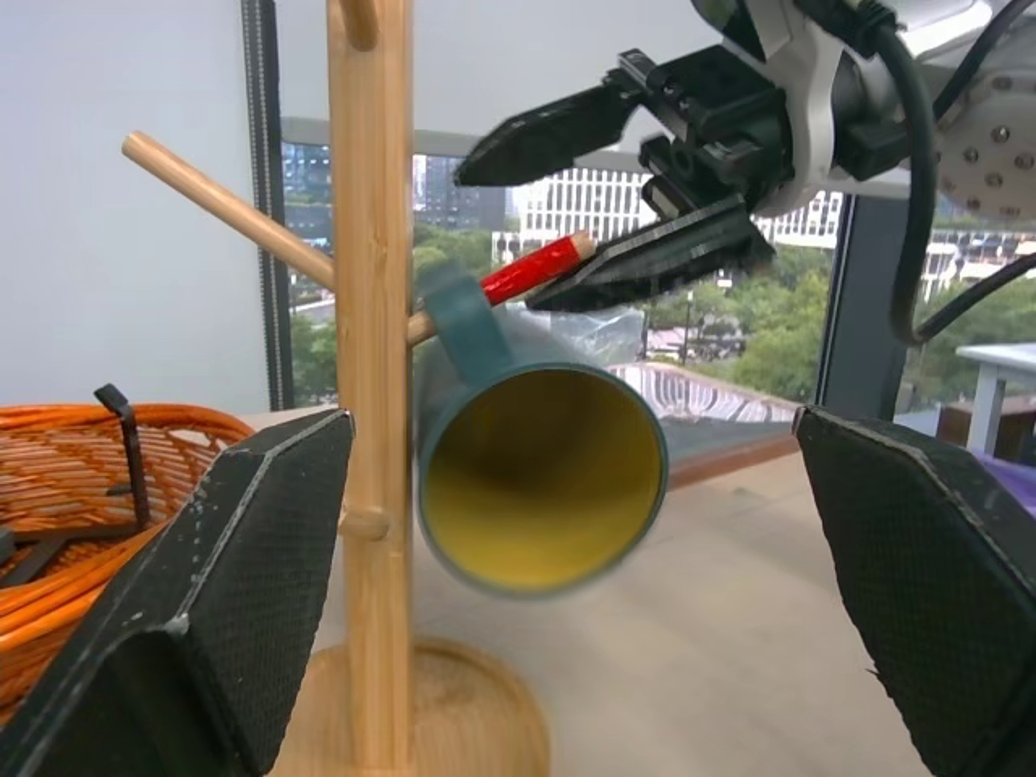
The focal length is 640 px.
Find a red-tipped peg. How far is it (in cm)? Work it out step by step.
Pixel: (534, 267)
Edge pixels: (484, 295), (589, 241)
Size in pixels = √((589 - 484)² + (295 - 241)²) = 118 px
Physical size ≈ 3.6 cm
Depth = focal length × physical size / size in pixels = 640 × 3.6 / 118 = 19.5 cm
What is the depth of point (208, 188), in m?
0.183
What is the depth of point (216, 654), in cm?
6.0
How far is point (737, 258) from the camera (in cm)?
20.0
